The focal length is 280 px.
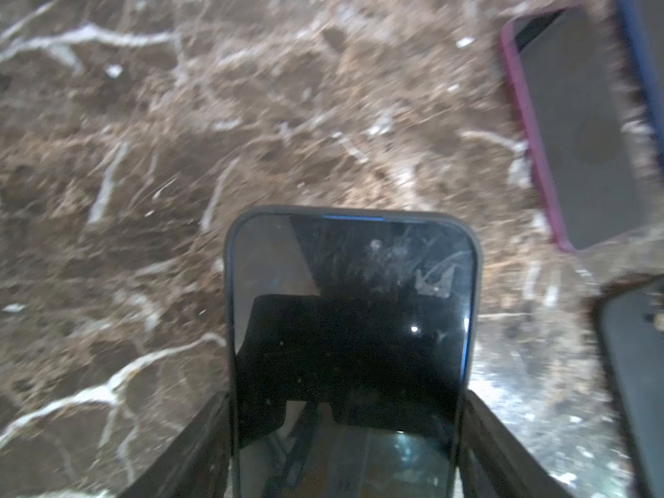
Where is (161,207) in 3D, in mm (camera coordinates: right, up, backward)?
(-89, 20, -151)

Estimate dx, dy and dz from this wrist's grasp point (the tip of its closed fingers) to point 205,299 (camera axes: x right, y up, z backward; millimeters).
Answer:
(-70, 26, -56)

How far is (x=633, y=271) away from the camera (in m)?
0.184

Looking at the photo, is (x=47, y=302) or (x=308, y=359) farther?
(x=47, y=302)

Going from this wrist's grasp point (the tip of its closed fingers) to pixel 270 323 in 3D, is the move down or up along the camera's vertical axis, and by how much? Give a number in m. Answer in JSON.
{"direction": "up", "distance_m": 0.030}

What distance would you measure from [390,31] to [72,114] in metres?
0.182

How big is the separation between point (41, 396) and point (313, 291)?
0.155 m

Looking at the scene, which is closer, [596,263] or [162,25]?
[162,25]

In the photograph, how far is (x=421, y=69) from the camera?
17.4 cm

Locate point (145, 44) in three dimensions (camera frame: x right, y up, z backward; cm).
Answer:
(-10.1, 10.3, -15.5)

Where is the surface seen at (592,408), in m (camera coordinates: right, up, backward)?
(0.171, -0.097, -0.174)

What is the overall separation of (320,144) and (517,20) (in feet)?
0.497

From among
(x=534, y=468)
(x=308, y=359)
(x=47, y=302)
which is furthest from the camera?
(x=47, y=302)

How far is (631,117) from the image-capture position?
0.192 meters

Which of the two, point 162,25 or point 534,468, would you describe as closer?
point 534,468

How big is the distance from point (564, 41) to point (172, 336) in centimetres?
29.4

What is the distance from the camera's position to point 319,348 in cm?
8.4

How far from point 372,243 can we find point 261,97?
0.125 meters

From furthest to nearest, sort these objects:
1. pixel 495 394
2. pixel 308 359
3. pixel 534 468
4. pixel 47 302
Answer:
pixel 495 394
pixel 47 302
pixel 308 359
pixel 534 468

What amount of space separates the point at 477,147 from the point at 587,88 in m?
0.088

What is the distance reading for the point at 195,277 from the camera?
15.0cm

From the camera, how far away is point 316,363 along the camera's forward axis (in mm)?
84

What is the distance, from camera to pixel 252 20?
0.534 ft

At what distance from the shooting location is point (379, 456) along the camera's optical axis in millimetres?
85

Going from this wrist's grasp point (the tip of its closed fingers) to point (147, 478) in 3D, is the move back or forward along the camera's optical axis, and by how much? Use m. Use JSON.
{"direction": "back", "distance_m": 0.031}

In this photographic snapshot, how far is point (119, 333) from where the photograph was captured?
14.5cm

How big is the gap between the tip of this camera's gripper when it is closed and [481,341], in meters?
0.116
